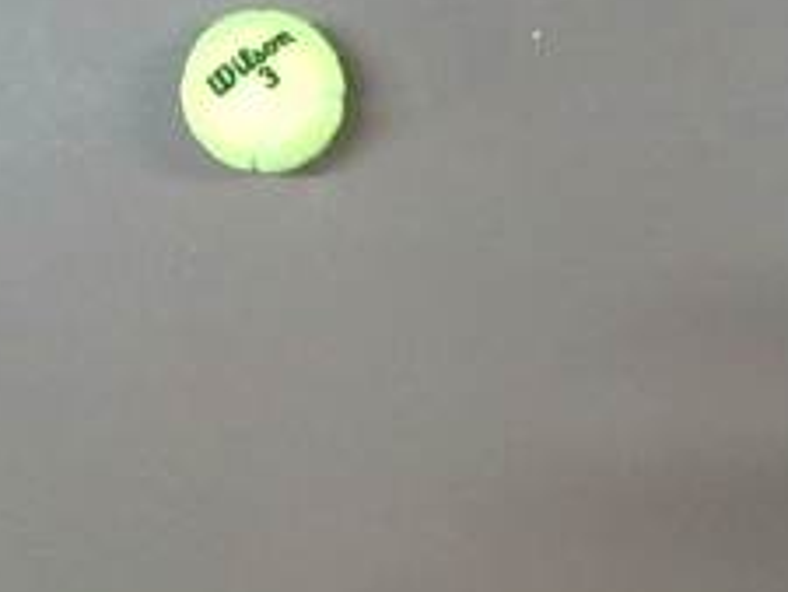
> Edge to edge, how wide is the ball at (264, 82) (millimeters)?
68
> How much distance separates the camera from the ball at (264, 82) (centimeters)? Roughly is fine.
55
